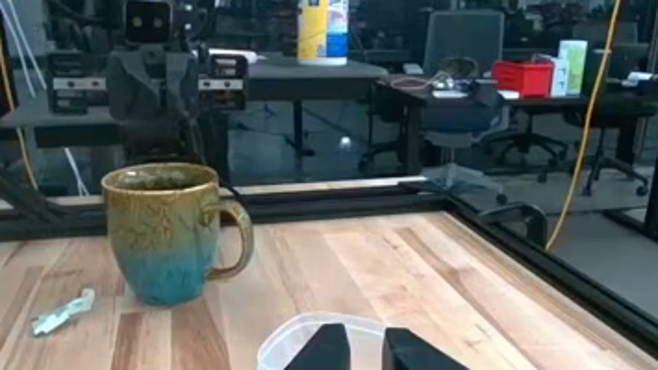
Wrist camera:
width across the mug = 0.120 meters.
viewer distance to the mug = 0.490 meters.
